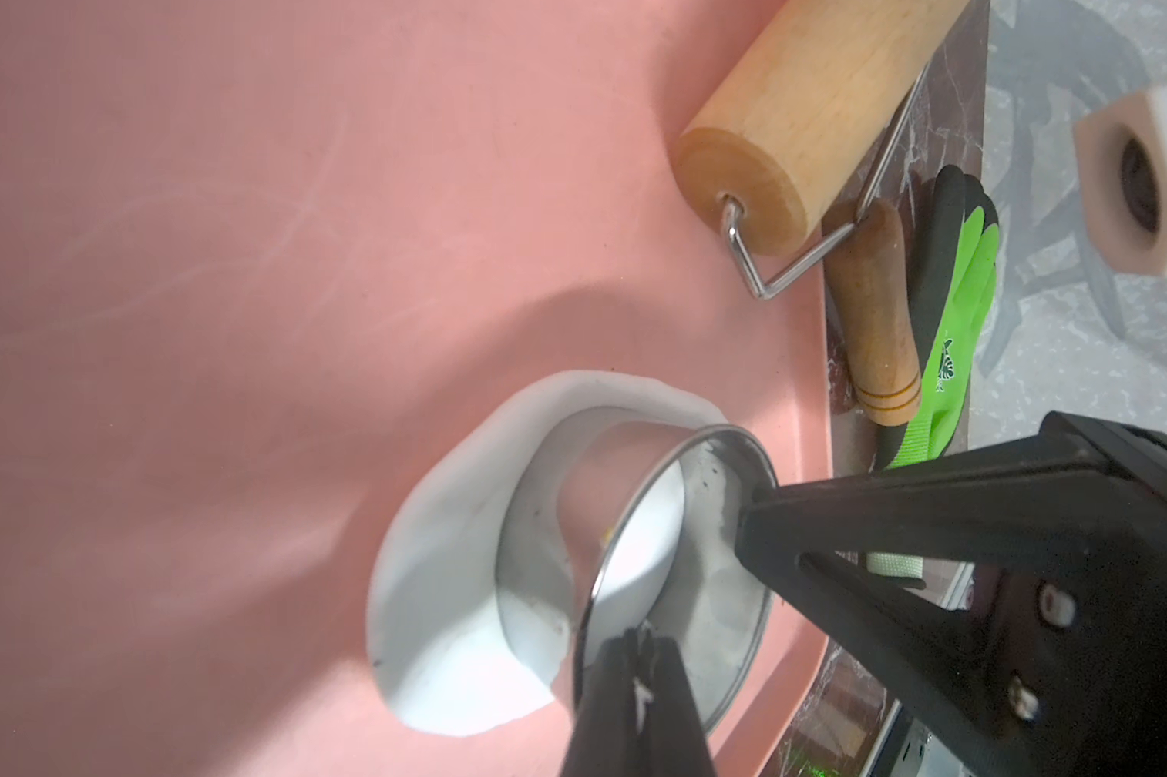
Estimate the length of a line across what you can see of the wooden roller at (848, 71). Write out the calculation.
Physical size ≈ 3.8 cm
Opposite edges: (772, 20), (898, 104)
Size in the image = √((898 - 772)² + (104 - 20)²) = 151 px
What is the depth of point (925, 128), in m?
0.295
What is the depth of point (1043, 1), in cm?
39.6
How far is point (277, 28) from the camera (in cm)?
7.6
